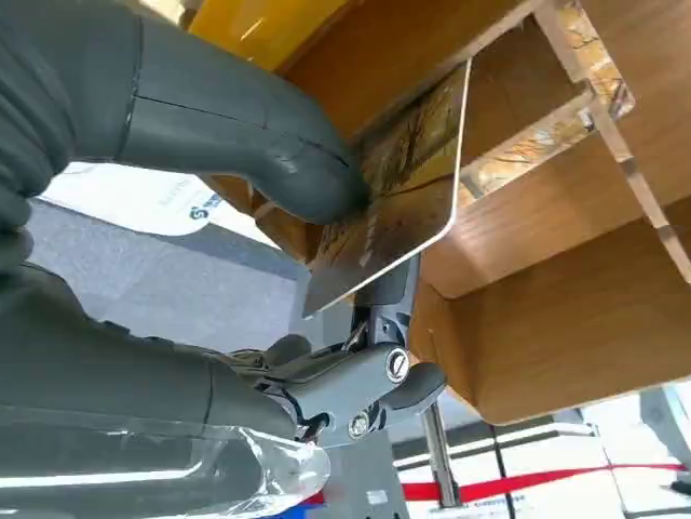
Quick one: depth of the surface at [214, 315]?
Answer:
About 2.15 m.
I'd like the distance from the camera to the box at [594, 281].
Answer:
About 0.20 m.
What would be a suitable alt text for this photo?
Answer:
A robot's dark arm and mechanical gripper beside a thin patterned board and a wooden compartmented structure.
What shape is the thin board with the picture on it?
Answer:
It is a flat rectangle with rounded corners.
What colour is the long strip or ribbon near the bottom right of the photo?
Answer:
Red
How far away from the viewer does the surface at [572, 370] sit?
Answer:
About 0.19 m.
